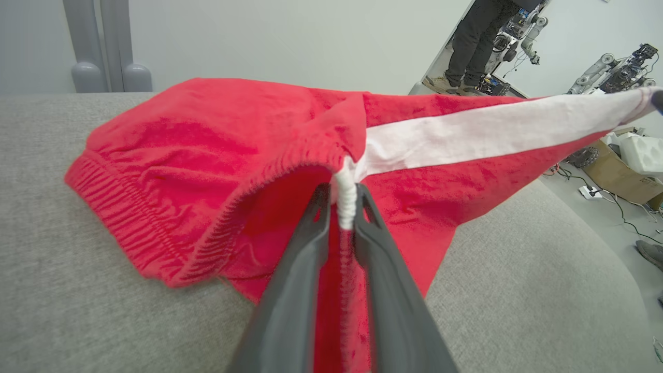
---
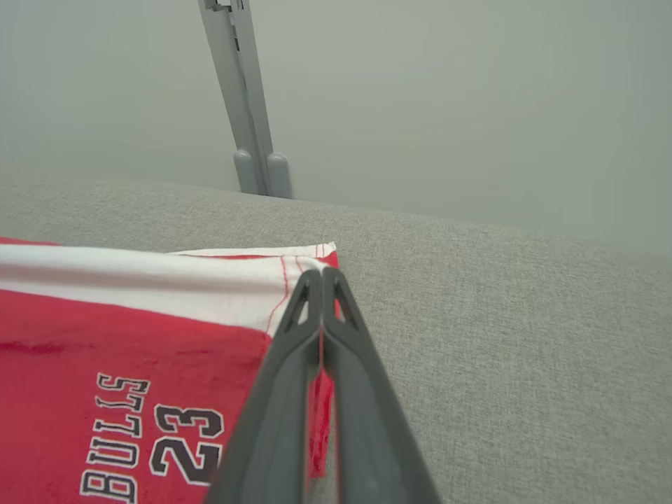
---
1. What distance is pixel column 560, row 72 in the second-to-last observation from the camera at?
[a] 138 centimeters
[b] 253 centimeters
b
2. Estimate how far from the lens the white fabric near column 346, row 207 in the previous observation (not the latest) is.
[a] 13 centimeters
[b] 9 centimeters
b
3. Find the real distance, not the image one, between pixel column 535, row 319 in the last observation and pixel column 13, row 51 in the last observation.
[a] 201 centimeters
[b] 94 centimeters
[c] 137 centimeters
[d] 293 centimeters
b
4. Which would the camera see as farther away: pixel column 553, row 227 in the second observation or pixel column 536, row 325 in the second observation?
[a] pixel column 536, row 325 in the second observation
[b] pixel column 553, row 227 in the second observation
b
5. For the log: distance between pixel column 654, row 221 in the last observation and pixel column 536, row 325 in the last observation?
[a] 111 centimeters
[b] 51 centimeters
b
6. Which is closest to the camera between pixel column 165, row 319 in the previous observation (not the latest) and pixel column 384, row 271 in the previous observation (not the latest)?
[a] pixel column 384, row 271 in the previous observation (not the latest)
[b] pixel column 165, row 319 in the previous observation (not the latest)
a
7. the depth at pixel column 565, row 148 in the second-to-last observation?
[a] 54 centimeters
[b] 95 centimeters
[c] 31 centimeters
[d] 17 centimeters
d
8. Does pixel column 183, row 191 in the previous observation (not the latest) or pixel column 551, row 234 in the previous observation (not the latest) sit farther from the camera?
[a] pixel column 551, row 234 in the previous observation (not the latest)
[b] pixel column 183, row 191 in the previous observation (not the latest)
a
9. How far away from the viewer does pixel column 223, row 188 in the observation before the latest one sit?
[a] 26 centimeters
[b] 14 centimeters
b
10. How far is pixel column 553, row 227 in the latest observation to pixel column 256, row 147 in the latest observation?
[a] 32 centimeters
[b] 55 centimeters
b
